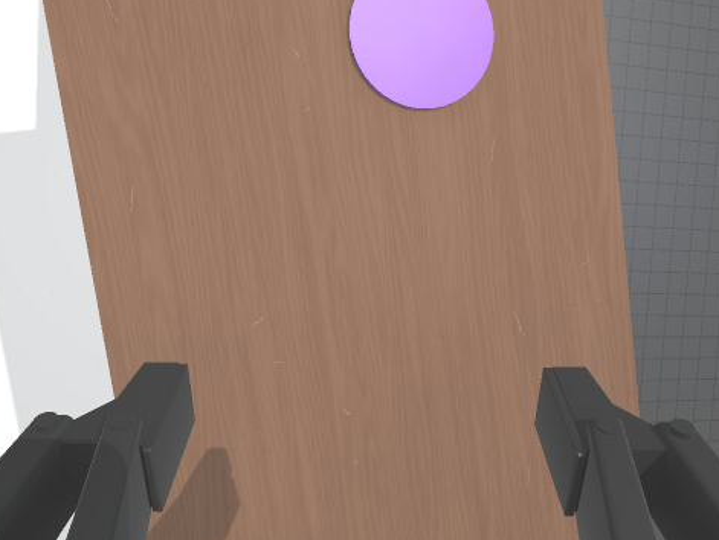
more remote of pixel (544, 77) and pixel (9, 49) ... Pixel (9, 49).
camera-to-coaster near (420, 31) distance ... 40.5 centimeters.
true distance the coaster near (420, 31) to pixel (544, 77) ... 9.3 centimeters.
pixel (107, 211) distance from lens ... 38.2 centimeters.
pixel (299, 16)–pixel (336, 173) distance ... 9.9 centimeters.
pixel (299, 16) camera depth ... 39.2 centimeters.
